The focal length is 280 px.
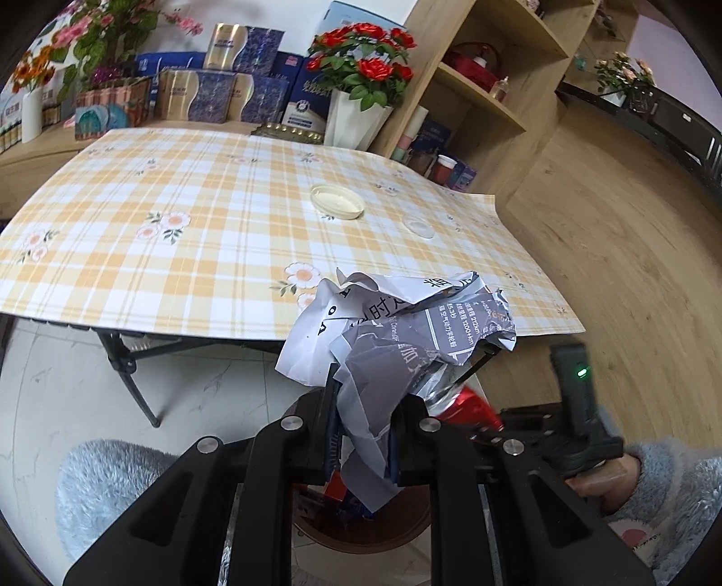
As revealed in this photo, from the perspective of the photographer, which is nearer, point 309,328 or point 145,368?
point 309,328

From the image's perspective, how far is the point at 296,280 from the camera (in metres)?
0.28

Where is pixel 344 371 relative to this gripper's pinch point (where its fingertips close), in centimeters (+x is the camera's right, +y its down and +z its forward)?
(-0.5, -0.9, -3.2)

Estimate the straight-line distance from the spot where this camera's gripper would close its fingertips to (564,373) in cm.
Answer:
15.8

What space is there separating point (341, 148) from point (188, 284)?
0.63 metres

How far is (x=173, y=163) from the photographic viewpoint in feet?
1.14

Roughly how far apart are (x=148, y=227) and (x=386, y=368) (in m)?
0.31

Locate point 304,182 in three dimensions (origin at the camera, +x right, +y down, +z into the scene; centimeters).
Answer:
(-9.4, -20.3, 44.7)

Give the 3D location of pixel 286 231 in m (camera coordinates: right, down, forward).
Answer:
(-0.090, -0.085, 0.332)

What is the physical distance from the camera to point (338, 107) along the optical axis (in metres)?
0.61

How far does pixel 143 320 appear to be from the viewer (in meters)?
0.18

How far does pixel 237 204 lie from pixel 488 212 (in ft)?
2.74

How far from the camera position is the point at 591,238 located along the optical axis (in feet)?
2.02

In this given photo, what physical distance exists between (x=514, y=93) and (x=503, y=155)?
27.7cm

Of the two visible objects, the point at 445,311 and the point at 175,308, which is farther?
the point at 175,308

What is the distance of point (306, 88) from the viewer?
0.70 m

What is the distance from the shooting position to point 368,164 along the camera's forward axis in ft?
2.18

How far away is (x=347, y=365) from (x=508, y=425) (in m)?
0.23

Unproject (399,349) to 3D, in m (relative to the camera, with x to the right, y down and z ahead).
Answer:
(0.014, 0.018, 0.097)

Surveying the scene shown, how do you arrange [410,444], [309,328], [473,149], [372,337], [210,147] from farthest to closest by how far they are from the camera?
[473,149] > [210,147] > [309,328] > [372,337] > [410,444]

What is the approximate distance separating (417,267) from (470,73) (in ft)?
2.79

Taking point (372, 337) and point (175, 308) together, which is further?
point (175, 308)

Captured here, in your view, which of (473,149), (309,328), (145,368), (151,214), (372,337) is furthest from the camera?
(473,149)

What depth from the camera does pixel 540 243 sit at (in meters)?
0.79

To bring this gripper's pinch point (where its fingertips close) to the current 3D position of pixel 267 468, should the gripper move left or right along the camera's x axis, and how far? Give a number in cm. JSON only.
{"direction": "left", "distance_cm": 2.2}

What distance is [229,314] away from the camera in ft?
0.72

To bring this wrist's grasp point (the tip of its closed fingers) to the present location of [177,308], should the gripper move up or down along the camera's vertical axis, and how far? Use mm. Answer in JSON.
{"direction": "up", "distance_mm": 28}
